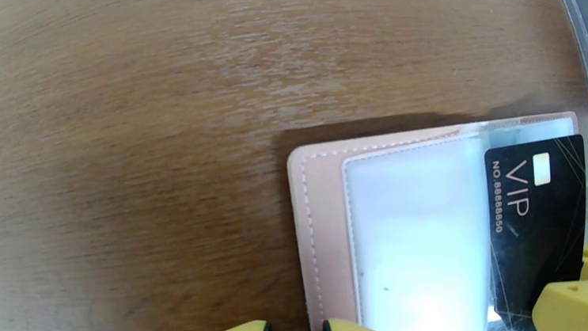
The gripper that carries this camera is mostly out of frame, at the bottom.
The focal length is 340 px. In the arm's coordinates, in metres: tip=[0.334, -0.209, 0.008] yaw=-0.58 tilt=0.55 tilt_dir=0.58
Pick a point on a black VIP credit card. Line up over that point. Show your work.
Black VIP credit card: at (537, 194)
Spot straight below the gripper: (309, 324)
Offset right in the picture ≈ 0.074 m
Offset up in the picture ≈ 0.038 m
Picture right, in the arm's axes = (cos(yaw), sin(yaw)) = (cos(-0.58), sin(-0.58)) = (0.836, -0.548)
Picture up, in the arm's axes = (-sin(yaw), cos(yaw)) = (0.548, 0.836)
Move = offset right · picture right + offset up · picture up = 0.074 · (0.836, -0.548) + 0.038 · (0.548, 0.836) = (0.083, -0.009) m
Target = tip + move = (0.334, -0.209) + (0.083, -0.009) = (0.417, -0.218) m
Distance to move = √(0.083² + (-0.009)²) = 0.083 m
Lined up to begin with (within 0.02 m)? 0.083 ≥ 0.02, so no
